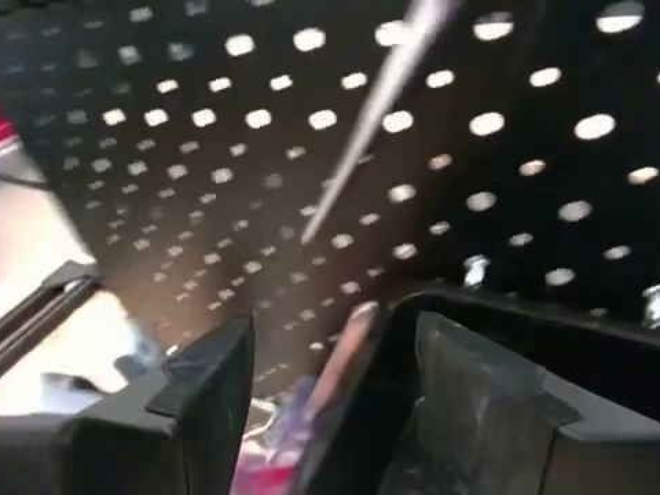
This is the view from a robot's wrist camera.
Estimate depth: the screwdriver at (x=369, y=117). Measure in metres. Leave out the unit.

0.130

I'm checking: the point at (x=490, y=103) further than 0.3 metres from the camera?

no

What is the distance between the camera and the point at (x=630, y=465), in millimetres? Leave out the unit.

50

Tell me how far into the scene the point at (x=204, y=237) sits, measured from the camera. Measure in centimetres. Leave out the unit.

21.2

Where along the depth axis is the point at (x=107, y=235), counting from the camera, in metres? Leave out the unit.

0.250

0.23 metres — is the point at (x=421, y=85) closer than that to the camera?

yes

